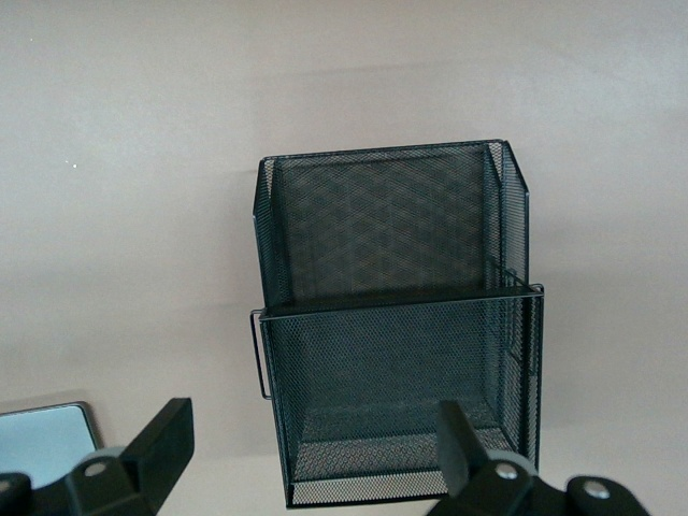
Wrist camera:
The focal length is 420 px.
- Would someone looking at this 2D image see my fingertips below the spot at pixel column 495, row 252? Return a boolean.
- True.
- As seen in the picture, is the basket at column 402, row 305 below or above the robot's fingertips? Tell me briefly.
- In the picture, the basket at column 402, row 305 is above the robot's fingertips.
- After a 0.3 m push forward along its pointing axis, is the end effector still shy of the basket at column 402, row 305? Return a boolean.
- False
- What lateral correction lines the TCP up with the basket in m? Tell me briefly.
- Just about 0.060 m right.
